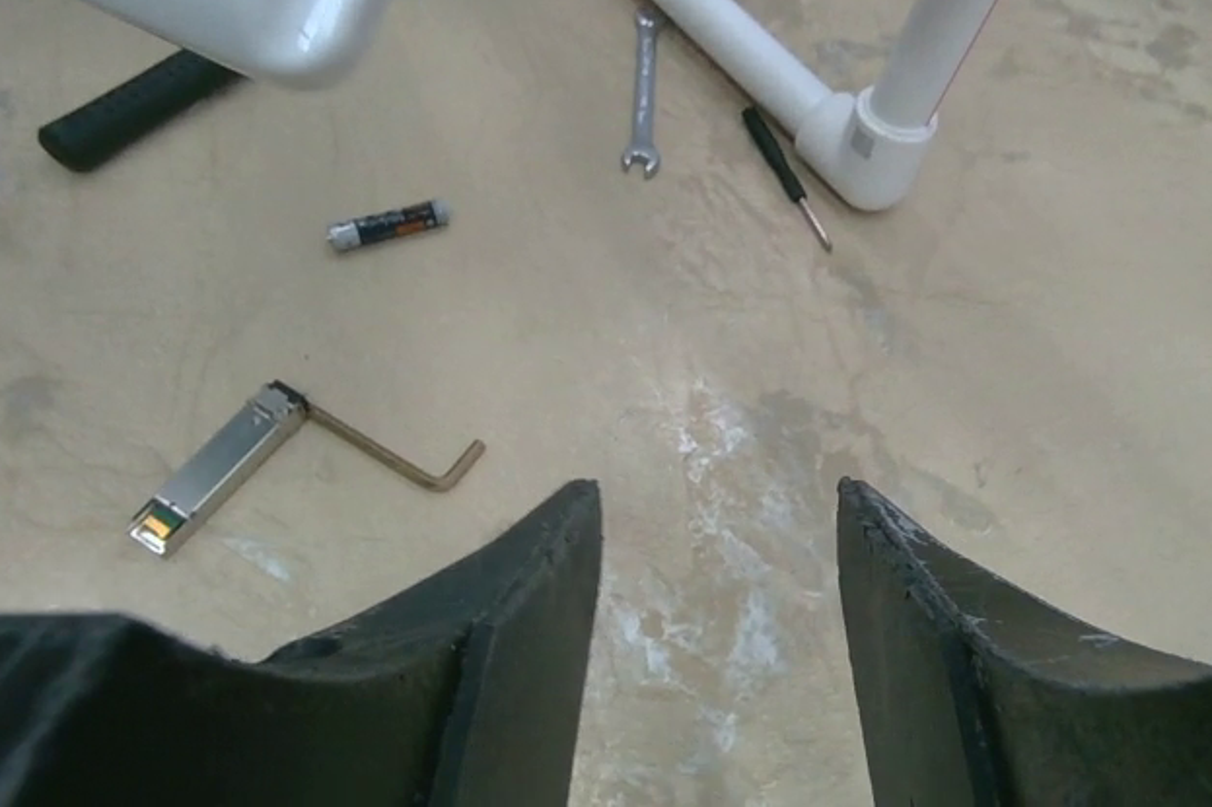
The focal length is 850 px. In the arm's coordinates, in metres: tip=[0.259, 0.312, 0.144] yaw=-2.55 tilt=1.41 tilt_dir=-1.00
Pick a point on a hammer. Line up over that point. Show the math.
Hammer: at (109, 125)
Where the gripper would land: (660, 674)
Offset right in the image: about -0.211 m
Offset up in the image: about 0.179 m
Image right, in the arm's axes = (cos(yaw), sin(yaw)) = (cos(-2.55), sin(-2.55)) = (-0.830, -0.558)
Image up, in the arm's axes = (-sin(yaw), cos(yaw)) = (0.558, -0.830)
Move = offset right * image right + offset up * image up = -0.211 * (-0.830, -0.558) + 0.179 * (0.558, -0.830) = (0.275, -0.031) m
Target = tip + move = (0.259, 0.312) + (0.275, -0.031) = (0.534, 0.281) m
Distance to move = sqrt(0.275^2 + (-0.031)^2) = 0.277 m
Lined up before moving (within 0.02 m)? 0.277 >= 0.02, so no
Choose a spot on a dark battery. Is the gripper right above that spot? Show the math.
Dark battery: at (419, 218)
Where the gripper would land: (660, 674)
Offset right in the image: about -0.098 m
Offset up in the image: about 0.157 m
Image right, in the arm's axes = (cos(yaw), sin(yaw)) = (cos(-2.55), sin(-2.55)) = (-0.830, -0.558)
Image up, in the arm's axes = (-sin(yaw), cos(yaw)) = (0.558, -0.830)
Move = offset right * image right + offset up * image up = -0.098 * (-0.830, -0.558) + 0.157 * (0.558, -0.830) = (0.169, -0.076) m
Target = tip + move = (0.259, 0.312) + (0.169, -0.076) = (0.428, 0.236) m
Distance to move = sqrt(0.169^2 + (-0.076)^2) = 0.185 m
Lined up (within 0.02 m)? 0.185 >= 0.02, so no
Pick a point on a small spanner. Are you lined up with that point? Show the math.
Small spanner: at (642, 154)
Where the gripper would land: (660, 674)
Offset right in the image: about -0.016 m
Offset up in the image: about 0.207 m
Image right, in the arm's axes = (cos(yaw), sin(yaw)) = (cos(-2.55), sin(-2.55)) = (-0.830, -0.558)
Image up, in the arm's axes = (-sin(yaw), cos(yaw)) = (0.558, -0.830)
Move = offset right * image right + offset up * image up = -0.016 * (-0.830, -0.558) + 0.207 * (0.558, -0.830) = (0.129, -0.163) m
Target = tip + move = (0.259, 0.312) + (0.129, -0.163) = (0.388, 0.149) m
Distance to move = sqrt(0.129^2 + (-0.163)^2) = 0.208 m
Lined up (within 0.02 m)? 0.208 >= 0.02, so no
